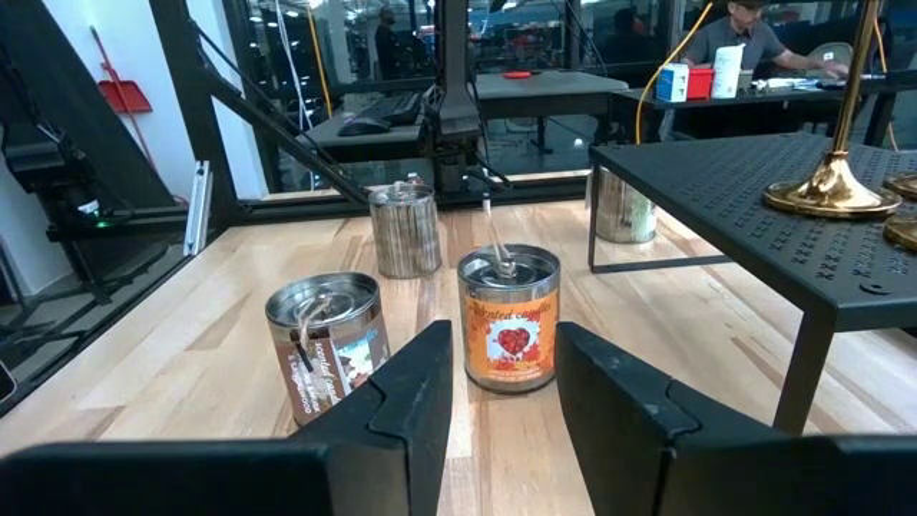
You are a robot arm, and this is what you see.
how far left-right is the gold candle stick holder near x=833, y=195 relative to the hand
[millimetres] 195 right
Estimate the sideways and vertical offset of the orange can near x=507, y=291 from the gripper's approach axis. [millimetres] 17 right, 73 down
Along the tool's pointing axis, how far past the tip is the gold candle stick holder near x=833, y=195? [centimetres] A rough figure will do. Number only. 16
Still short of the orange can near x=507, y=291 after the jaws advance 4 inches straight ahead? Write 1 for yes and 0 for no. 1
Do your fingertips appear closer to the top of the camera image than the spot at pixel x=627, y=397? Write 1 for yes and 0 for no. 1
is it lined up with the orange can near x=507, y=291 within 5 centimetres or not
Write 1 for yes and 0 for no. 0
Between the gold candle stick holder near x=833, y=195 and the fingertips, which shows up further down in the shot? the fingertips
